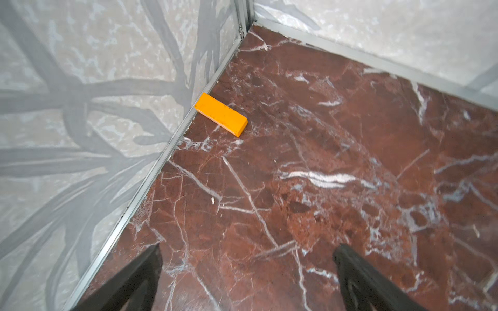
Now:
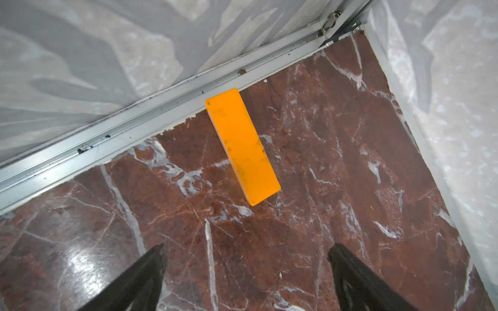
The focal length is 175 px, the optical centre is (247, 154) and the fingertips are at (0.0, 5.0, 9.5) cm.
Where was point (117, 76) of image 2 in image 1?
[158, 124]
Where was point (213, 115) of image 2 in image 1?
[200, 109]
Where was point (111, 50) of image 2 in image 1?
[152, 111]
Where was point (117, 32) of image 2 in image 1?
[150, 102]
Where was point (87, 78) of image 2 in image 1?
[149, 130]
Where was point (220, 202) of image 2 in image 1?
[224, 145]
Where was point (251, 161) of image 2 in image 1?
[226, 116]
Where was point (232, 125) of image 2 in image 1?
[210, 107]
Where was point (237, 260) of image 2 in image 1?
[247, 166]
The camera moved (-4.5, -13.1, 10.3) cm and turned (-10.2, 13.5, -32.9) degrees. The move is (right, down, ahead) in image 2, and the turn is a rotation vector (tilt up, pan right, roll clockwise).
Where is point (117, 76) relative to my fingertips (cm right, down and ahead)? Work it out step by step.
Match in image 1: (158, 124)
Lens distortion: small
Corrected for the turn = (158, 124) rotated by (10.2, -13.5, 32.9) degrees = (141, 16)
Disparity in y = 16 - 76 = -60 px
Pixels from centre = 16 - 154 = -138 px
Depth = (focal length × move down - pixels from centre × move ahead) / disparity = (175 × (-13.1) - (-138) × 10.3) / (-60) = (-2292.5 - (-1421.4)) / (-60) = -871.1 / (-60) = 14.5 cm
Right of the camera ≈ -10.9 cm
Down from the camera ≈ -6.1 cm
Offset = (right, down, depth) - fingertips = (-10.9, -6.1, 14.5) - (0.0, 5.0, 9.5) = (-10.9, -11.1, 5.0) cm
If I closed now, would that point be between the fingertips? no
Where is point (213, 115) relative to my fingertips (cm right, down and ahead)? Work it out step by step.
Match in image 1: (200, 109)
Lens distortion: small
Corrected for the turn = (200, 109) rotated by (10.2, -13.5, 32.9) degrees = (197, 36)
Disparity in y = 36 - 115 = -79 px
Pixels from centre = 36 - 154 = -118 px
Depth = (focal length × move down - pixels from centre × move ahead) / disparity = (175 × (-13.1) - (-118) × 10.3) / (-79) = (-2292.5 - (-1215.4)) / (-79) = -1077.1 / (-79) = 13.6 cm
Right of the camera ≈ -2.7 cm
Down from the camera ≈ -2.8 cm
Offset = (right, down, depth) - fingertips = (-2.7, -2.8, 13.6) - (0.0, 5.0, 9.5) = (-2.7, -7.8, 4.1) cm
If I closed now, would that point be between the fingertips? no
